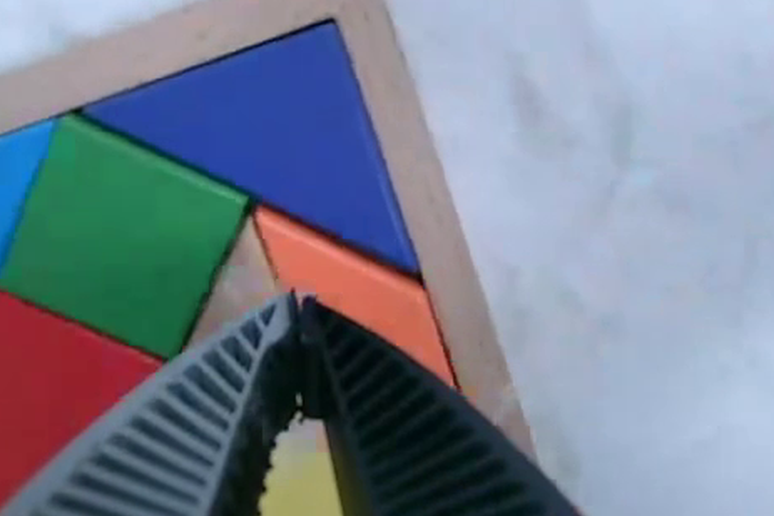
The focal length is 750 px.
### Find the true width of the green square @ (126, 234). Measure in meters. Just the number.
0.036

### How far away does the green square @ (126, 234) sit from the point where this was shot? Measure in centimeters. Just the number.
13.9

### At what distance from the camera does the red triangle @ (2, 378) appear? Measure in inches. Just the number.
5.7

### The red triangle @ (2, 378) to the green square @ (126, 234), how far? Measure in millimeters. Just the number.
39

